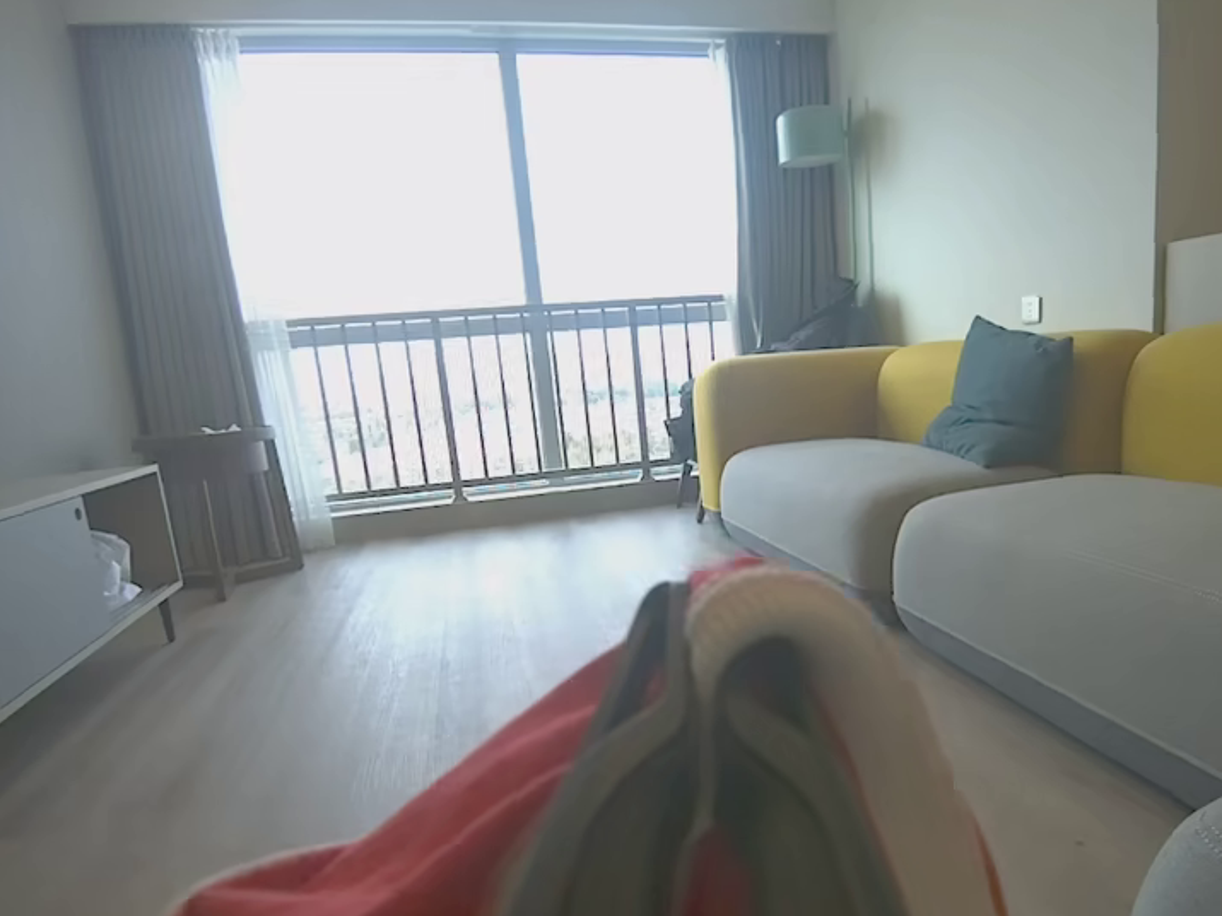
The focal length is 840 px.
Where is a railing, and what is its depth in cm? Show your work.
Location: (481, 399)
Edge pixels: (510, 308), (520, 485)
Size in pixels = sqrt((520 - 510)^2 + (485 - 308)^2) = 177 px
Physical size: about 73.5 cm
Distance = focal length * physical size / size in pixels = 840 * 73.5 / 177 = 348.8 cm
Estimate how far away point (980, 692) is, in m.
1.585
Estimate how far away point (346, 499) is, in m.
3.321
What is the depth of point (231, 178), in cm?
289.4
